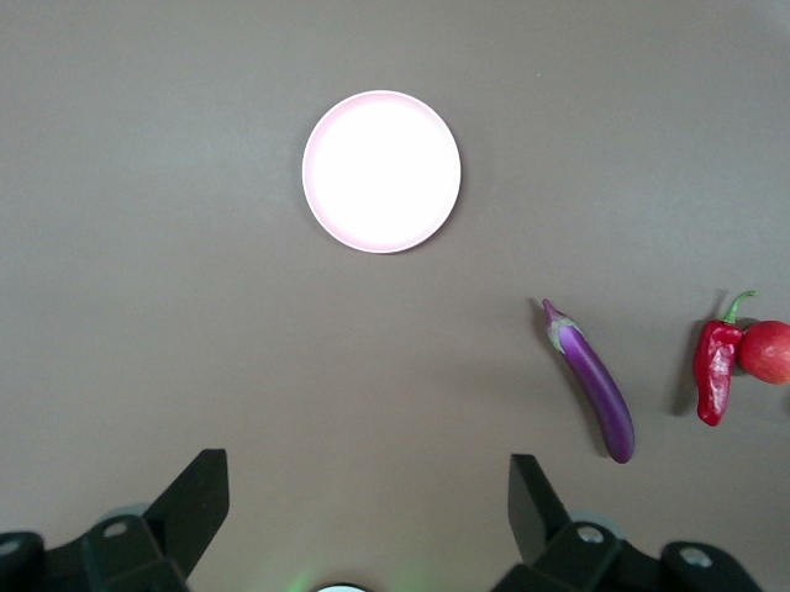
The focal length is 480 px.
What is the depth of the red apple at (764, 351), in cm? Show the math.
Physical span ≈ 7.4 cm
Edge pixels: (764, 321), (764, 380)
Apparent span = 380 − 321 = 59 px
Depth = focal length × physical span / apparent span = 480 × 7.4 / 59 = 60.2 cm
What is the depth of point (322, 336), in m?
0.659
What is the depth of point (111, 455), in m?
0.700
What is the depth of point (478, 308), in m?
0.645
